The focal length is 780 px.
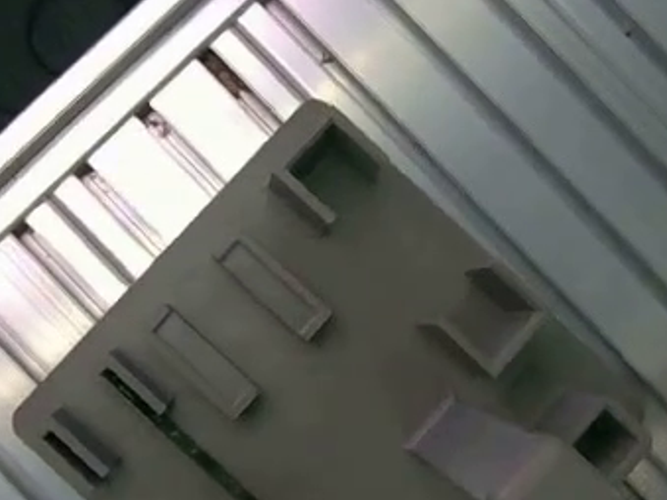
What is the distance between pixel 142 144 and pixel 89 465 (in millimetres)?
147

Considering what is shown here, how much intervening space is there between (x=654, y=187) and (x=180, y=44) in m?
0.236

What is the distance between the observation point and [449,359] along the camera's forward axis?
0.360 meters

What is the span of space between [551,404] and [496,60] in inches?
6.44

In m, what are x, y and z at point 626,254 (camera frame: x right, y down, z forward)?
(0.139, 0.003, 0.382)

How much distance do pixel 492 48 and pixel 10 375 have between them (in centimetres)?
27.4

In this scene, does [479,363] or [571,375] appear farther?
[571,375]

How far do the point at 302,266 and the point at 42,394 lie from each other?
131mm

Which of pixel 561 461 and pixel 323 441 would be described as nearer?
pixel 561 461

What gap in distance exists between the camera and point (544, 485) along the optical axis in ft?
0.729

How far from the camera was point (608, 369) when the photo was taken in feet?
1.214

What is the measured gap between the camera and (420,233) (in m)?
0.363

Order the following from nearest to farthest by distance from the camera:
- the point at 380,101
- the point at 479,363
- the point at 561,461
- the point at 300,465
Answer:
the point at 561,461 → the point at 479,363 → the point at 300,465 → the point at 380,101

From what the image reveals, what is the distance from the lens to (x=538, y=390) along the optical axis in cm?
36.4

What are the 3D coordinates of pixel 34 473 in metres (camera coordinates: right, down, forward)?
(-0.137, 0.103, 0.345)

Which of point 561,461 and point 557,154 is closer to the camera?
point 561,461

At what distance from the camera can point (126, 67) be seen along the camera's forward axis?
1.207 ft

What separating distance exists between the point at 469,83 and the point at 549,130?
0.146ft

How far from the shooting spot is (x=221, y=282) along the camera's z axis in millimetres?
350

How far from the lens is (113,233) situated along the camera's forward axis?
0.356 metres

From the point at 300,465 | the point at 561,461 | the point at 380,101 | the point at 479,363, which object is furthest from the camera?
the point at 380,101

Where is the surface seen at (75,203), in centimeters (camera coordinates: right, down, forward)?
(-12.0, -2.1, 35.5)

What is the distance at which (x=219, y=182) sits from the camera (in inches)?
14.38
